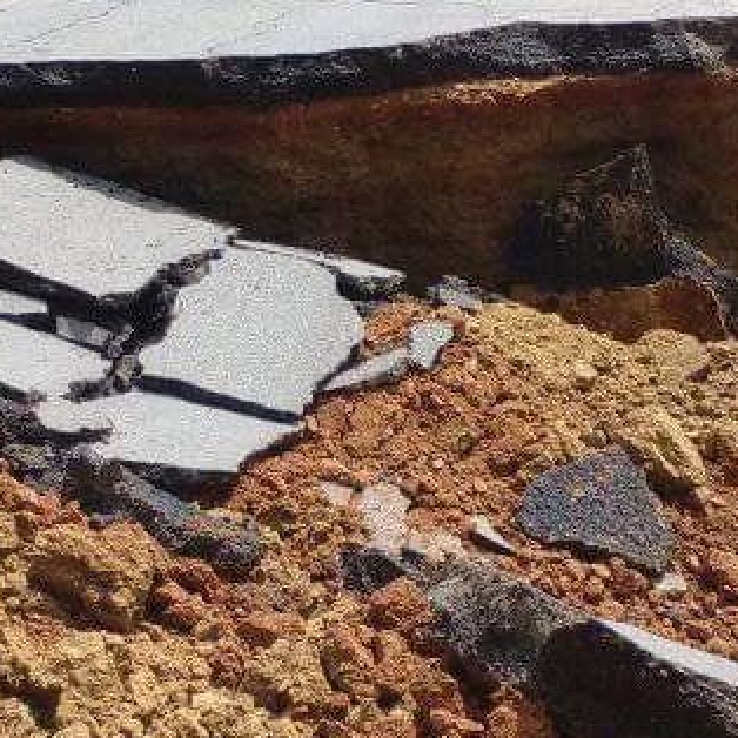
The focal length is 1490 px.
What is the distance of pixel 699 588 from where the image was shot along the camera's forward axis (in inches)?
183

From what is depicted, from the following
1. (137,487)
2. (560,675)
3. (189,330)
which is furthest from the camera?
(189,330)

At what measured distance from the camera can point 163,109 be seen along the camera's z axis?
6251 mm

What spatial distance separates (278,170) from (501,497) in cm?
204

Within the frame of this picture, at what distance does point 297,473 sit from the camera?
4.66m

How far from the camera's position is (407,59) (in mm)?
6200

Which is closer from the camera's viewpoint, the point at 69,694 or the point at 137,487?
the point at 69,694

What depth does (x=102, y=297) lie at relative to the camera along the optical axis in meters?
5.20

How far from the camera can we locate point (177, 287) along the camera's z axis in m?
5.44

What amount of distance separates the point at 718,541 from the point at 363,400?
124 cm

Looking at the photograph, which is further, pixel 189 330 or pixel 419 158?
pixel 419 158

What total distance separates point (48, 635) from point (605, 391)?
232 cm

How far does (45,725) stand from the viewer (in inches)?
137

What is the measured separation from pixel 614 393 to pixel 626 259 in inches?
35.7

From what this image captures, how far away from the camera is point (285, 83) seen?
614 centimetres

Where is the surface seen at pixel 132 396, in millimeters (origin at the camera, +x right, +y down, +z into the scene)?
(-773, 89, 4813)

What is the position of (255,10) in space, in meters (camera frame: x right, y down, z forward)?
(-0.57, -1.78, 7.38)

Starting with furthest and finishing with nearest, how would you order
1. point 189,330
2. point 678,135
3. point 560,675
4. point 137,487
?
point 678,135
point 189,330
point 137,487
point 560,675

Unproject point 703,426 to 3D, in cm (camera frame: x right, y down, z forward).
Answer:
(113, 20, 519)

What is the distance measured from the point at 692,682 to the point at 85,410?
7.92 feet

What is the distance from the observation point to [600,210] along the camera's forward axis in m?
6.02

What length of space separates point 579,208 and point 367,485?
6.08 feet

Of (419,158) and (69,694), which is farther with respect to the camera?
(419,158)
